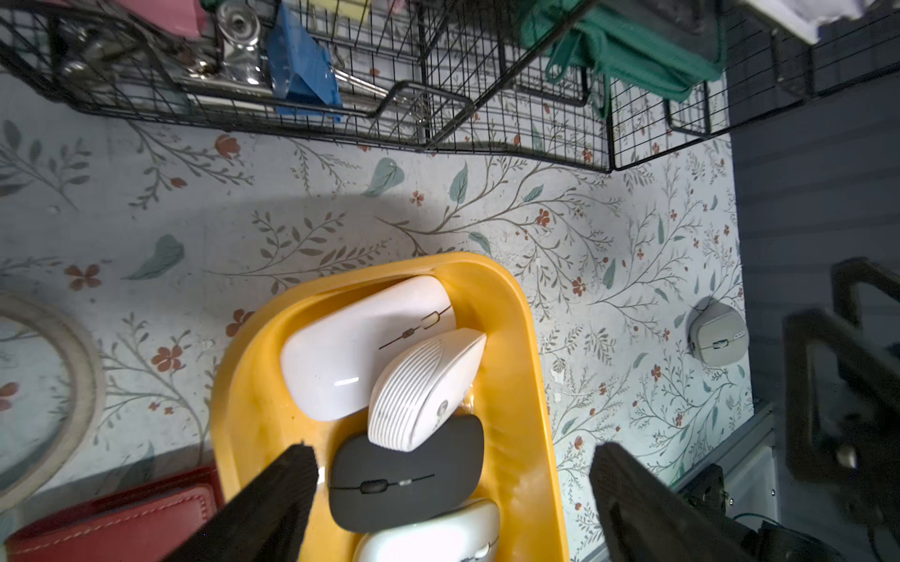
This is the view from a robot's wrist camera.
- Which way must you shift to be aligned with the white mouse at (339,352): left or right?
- left
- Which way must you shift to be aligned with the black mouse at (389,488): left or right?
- left
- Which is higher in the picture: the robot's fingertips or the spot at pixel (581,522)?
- the robot's fingertips
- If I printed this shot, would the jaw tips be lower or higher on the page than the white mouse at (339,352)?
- lower
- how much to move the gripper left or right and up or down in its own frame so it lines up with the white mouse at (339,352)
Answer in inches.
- 2.4 in to the left, 1.0 in down
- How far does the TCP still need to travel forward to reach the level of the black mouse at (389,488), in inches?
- 2.1 in
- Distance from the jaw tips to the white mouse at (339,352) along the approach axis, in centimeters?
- 7.8 cm
